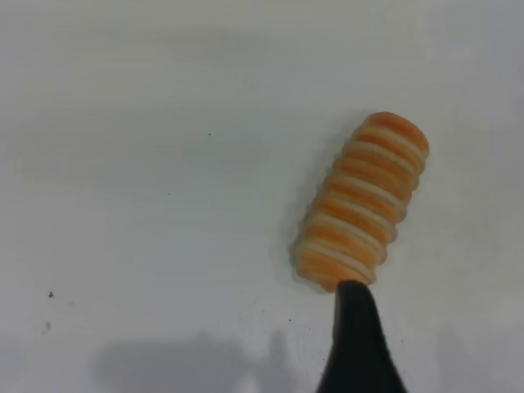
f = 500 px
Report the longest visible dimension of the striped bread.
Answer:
Best guess, 11.7 cm.
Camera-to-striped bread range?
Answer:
About 31.0 cm from the camera.
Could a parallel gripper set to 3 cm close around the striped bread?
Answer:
no
